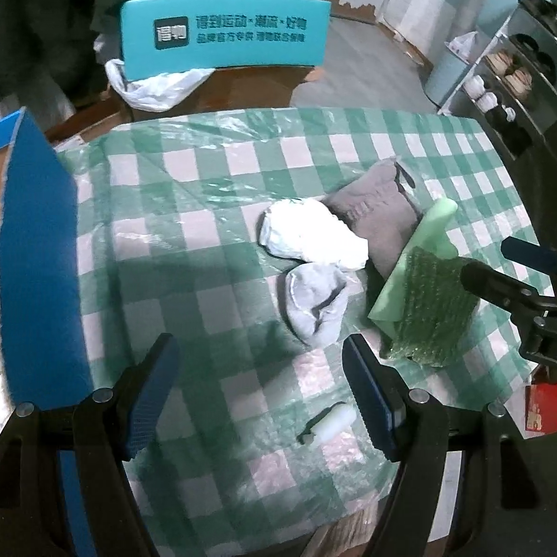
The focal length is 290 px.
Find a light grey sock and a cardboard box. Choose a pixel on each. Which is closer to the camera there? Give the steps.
Light grey sock: at (315, 302), depth ≈ 20.4 cm
Cardboard box: at (39, 245), depth ≈ 14.3 cm
Comparison: 14.3 < 20.4
Answer: cardboard box
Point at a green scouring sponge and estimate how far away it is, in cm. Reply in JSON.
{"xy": [426, 302], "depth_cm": 20.0}
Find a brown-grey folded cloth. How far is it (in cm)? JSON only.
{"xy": [379, 207], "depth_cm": 22.8}
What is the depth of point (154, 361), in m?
0.090
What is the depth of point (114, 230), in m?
0.211
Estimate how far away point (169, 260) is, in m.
0.220
